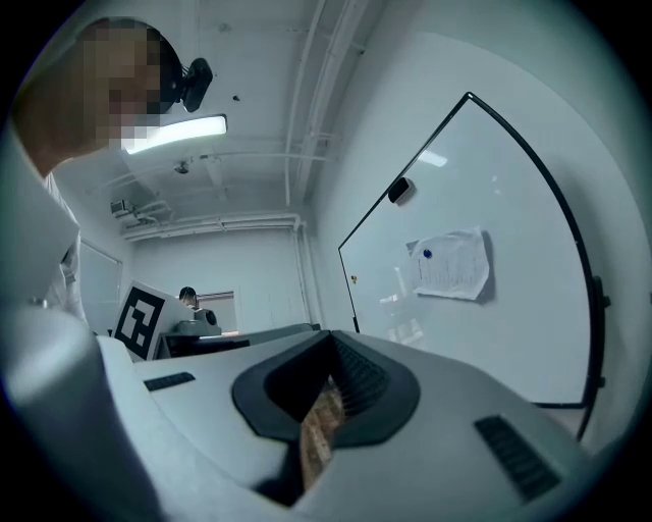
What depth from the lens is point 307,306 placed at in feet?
7.328

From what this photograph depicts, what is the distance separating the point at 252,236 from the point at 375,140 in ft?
7.337

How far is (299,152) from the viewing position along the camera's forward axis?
6.750 ft

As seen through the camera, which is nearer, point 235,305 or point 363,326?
point 363,326

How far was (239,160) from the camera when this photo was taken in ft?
6.472

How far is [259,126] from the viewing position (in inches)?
60.73

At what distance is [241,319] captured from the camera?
6.353 ft

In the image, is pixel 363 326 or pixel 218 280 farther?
pixel 218 280

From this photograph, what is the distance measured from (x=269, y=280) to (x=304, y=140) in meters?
2.038

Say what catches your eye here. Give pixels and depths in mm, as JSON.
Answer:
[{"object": "paper", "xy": [450, 266], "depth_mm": 419}]

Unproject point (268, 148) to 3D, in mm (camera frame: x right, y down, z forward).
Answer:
(-908, -1628, 1887)

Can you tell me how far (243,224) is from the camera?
2289mm

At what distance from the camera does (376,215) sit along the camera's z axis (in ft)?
2.411

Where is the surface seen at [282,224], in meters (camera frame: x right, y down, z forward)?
(-0.804, -0.578, 2.506)

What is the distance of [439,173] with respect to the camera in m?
0.395

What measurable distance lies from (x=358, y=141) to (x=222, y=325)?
9.458ft

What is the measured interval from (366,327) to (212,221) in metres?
2.561

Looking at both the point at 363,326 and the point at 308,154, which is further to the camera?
the point at 308,154
